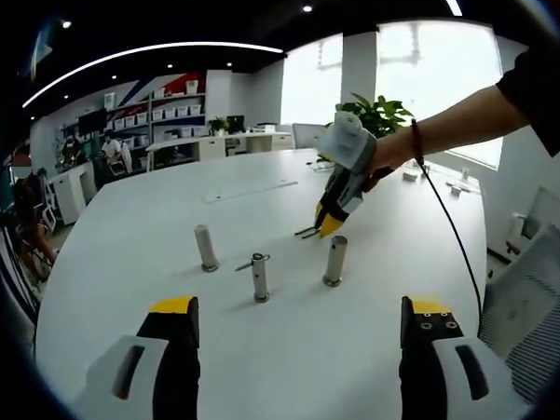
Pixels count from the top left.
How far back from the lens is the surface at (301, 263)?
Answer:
0.277 meters
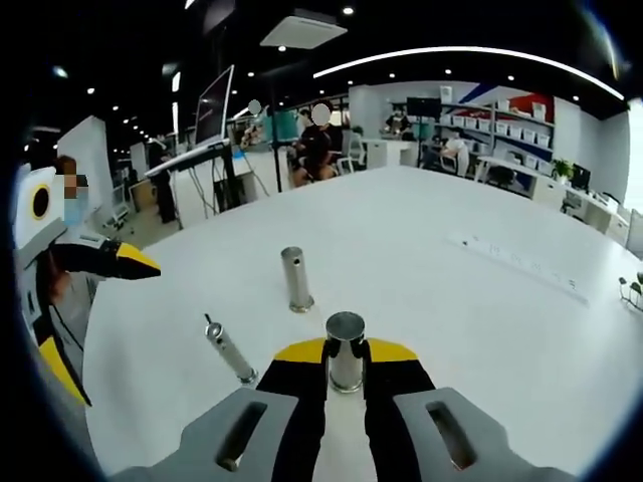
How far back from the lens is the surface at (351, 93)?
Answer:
4.725 meters
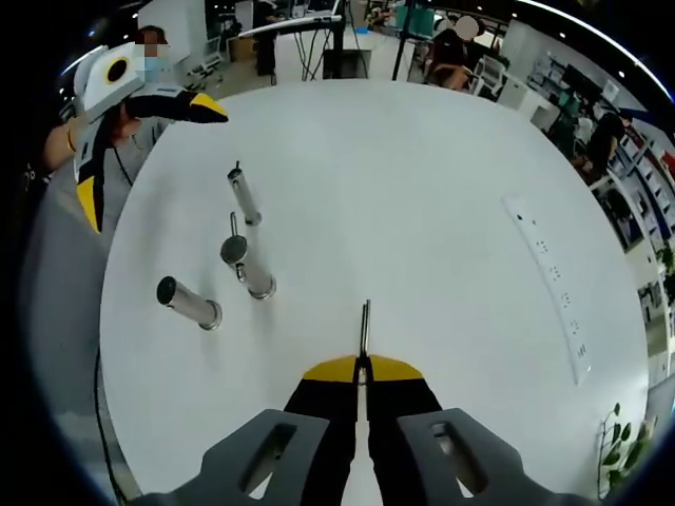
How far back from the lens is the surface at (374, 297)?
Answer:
0.183 meters
